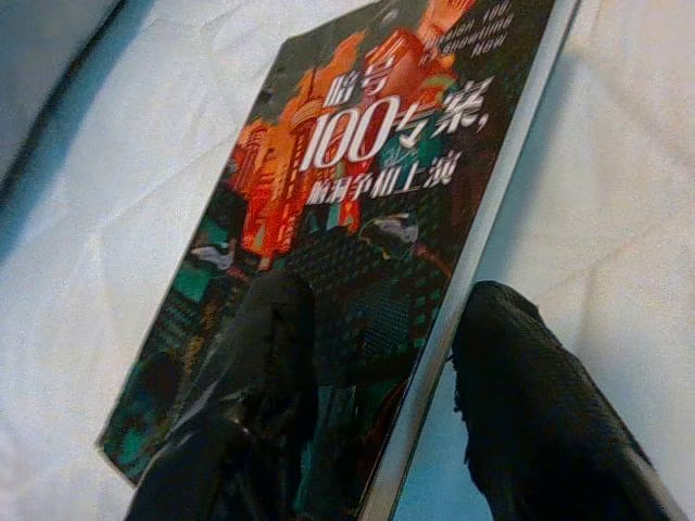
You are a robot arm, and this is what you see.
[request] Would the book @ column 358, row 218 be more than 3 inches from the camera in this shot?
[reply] Yes.
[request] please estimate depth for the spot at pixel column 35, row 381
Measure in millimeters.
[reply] About 216 millimeters.
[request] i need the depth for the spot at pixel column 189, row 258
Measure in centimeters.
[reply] About 19.5 centimeters.
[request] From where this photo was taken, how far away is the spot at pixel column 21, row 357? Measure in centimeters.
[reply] About 22.5 centimeters.
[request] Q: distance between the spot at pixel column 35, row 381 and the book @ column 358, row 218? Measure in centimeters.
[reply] About 19.2 centimeters.
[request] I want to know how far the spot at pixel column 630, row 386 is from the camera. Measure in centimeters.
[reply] About 13.0 centimeters.
